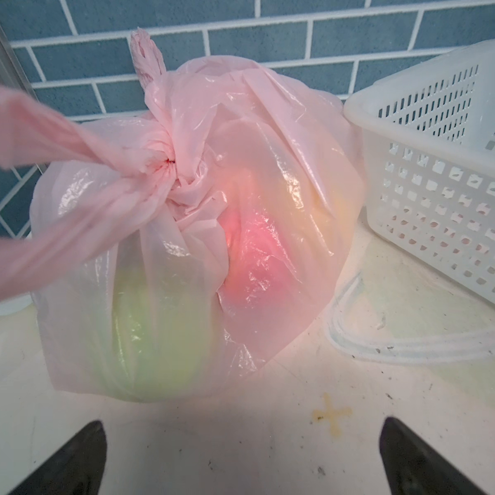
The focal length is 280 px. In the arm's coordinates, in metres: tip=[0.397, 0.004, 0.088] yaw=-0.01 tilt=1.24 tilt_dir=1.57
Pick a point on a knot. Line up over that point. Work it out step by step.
Knot: pixel (170, 170)
Where the gripper would land: (249, 474)
Gap right in the picture ~ -0.034 m
Gap up in the picture ~ 0.100 m
Picture right, in the arm's axes = (cos(yaw), sin(yaw)) = (cos(-0.01), sin(-0.01)) = (1.000, -0.010)
Picture up, in the arm's axes = (-sin(yaw), cos(yaw)) = (0.010, 1.000)
Move = gap right * picture right + gap up * picture up = -0.034 * (1.000, -0.010) + 0.100 * (0.010, 1.000) = (-0.033, 0.100) m
Target = tip + move = (0.397, 0.004) + (-0.033, 0.100) = (0.364, 0.104) m
Distance to move = sqrt((-0.033)**2 + 0.100**2) = 0.105 m
Lined up before the move (within 0.02 m)? 0.105 >= 0.02, so no
